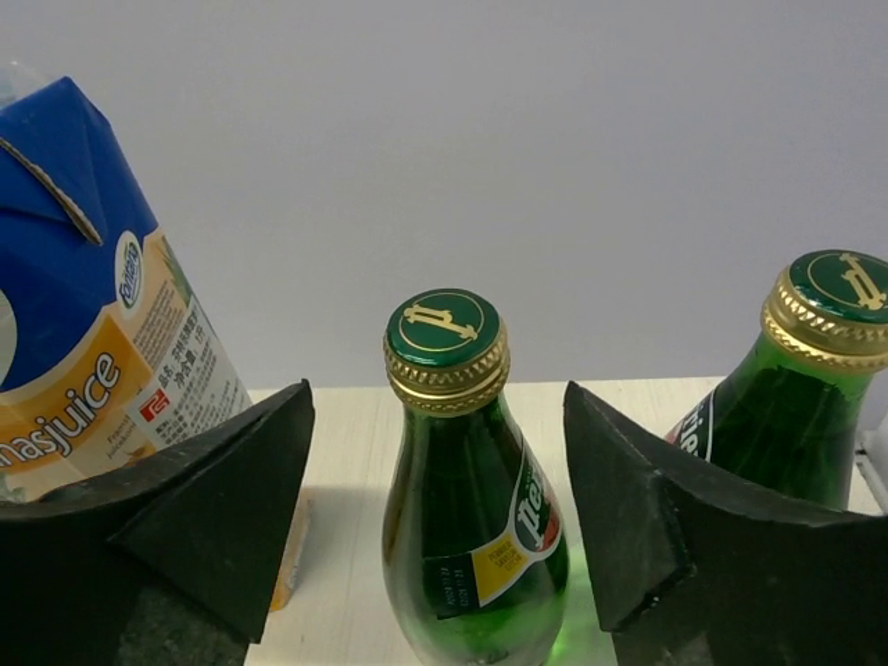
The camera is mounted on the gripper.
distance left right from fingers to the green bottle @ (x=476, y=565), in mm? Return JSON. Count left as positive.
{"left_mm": -11}

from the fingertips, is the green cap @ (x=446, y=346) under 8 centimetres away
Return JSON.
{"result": true}

